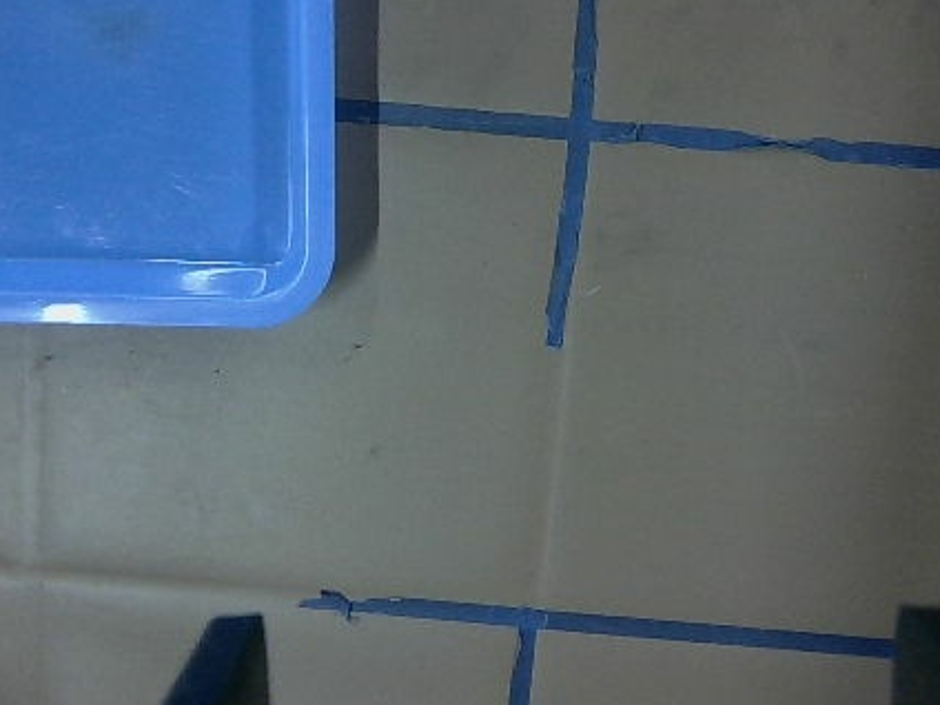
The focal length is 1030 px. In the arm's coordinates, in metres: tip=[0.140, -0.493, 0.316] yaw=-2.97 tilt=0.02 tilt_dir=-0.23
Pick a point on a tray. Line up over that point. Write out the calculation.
Tray: at (324, 60)
Where the gripper would land: (537, 313)
Gap right in the picture ≈ -0.088 m
Gap up in the picture ≈ 0.115 m
Picture right, in the arm's axes = (cos(yaw), sin(yaw)) = (cos(-2.97), sin(-2.97)) = (-0.985, -0.171)
Picture up, in the arm's axes = (-sin(yaw), cos(yaw)) = (0.171, -0.985)
Move = gap right × picture right + gap up × picture up = -0.088 × (-0.985, -0.171) + 0.115 × (0.171, -0.985) = (0.106, -0.098) m
Target = tip + move = (0.140, -0.493) + (0.106, -0.098) = (0.246, -0.591) m
Distance to move = √(0.106² + (-0.098)²) = 0.144 m
Lined up already (within 0.02 m)? 0.144 ≥ 0.02, so no
